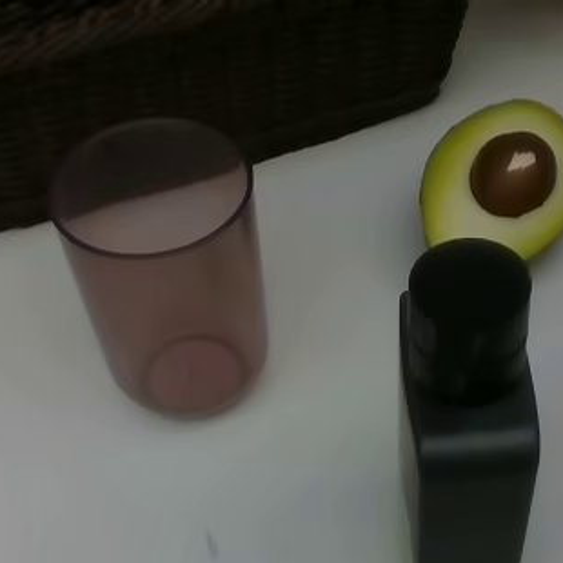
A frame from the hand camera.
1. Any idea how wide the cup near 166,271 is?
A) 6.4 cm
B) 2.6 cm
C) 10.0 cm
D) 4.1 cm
A
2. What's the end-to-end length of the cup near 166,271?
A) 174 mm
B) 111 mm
B
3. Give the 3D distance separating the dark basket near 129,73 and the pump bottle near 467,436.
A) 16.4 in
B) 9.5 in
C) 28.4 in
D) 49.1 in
B
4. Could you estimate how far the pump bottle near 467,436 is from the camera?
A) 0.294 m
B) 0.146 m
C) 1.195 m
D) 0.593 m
A
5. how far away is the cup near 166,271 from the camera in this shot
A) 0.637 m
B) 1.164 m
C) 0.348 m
C
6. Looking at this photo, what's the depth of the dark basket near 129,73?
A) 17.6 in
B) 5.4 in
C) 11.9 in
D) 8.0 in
A
